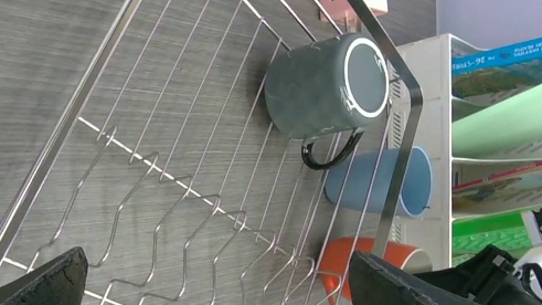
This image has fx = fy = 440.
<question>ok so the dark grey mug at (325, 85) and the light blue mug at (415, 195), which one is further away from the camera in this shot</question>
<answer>The light blue mug.</answer>
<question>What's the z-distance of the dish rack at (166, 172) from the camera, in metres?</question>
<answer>0.38 m.</answer>
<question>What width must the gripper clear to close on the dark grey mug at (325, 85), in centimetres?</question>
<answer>11 cm.</answer>
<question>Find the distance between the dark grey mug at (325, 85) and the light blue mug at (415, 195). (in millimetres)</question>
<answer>208 mm.</answer>
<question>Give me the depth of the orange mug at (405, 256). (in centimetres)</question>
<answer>45 cm.</answer>
